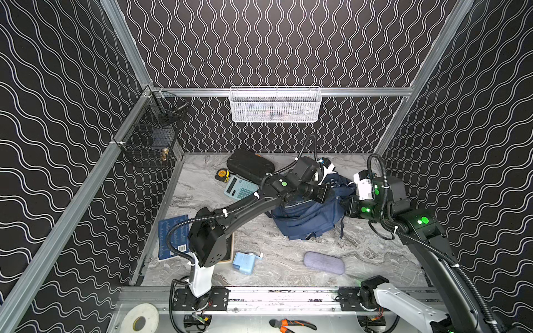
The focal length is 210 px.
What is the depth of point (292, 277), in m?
0.82
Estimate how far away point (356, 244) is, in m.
0.89
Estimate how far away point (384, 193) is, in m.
0.50
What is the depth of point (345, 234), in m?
0.92
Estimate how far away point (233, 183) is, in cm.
105.5
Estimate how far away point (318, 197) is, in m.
0.68
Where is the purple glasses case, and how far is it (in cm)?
(331, 264), 81.0 cm
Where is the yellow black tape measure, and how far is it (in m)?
(223, 174), 1.090 m
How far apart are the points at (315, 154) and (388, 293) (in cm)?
46.4
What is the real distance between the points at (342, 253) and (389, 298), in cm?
28.1
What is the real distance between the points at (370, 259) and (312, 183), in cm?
47.1
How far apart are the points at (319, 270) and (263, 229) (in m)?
0.29
